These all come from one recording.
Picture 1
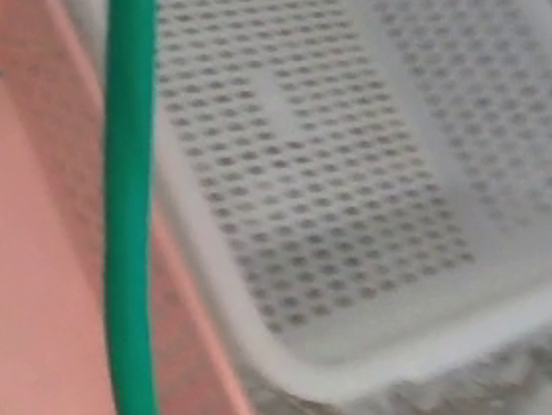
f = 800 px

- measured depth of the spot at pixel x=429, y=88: 50.4 cm
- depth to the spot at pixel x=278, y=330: 40.5 cm
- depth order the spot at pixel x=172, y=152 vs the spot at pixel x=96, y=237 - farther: the spot at pixel x=96, y=237
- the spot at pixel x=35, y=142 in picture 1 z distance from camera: 39.1 cm
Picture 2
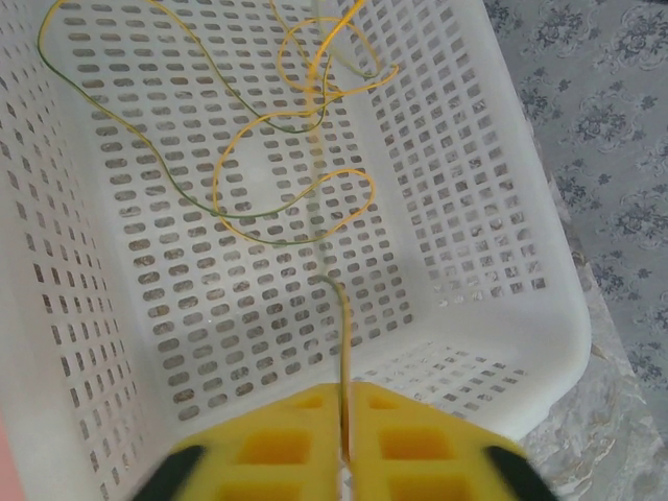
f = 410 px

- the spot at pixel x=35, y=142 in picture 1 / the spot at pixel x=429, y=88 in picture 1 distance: 24.7 cm
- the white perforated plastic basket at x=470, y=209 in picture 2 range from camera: 26.8 cm
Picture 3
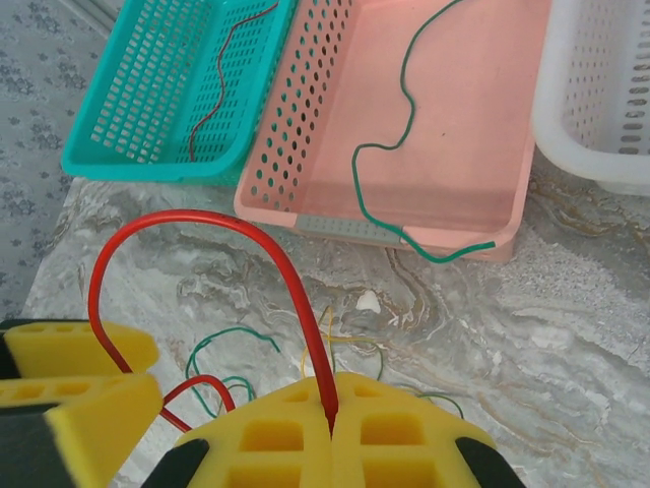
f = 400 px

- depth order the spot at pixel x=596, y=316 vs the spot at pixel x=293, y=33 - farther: the spot at pixel x=293, y=33
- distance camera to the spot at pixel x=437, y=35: 37.5 cm
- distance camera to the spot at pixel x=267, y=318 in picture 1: 40.5 cm
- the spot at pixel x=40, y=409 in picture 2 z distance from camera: 11.2 cm
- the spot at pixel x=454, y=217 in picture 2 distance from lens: 28.0 cm
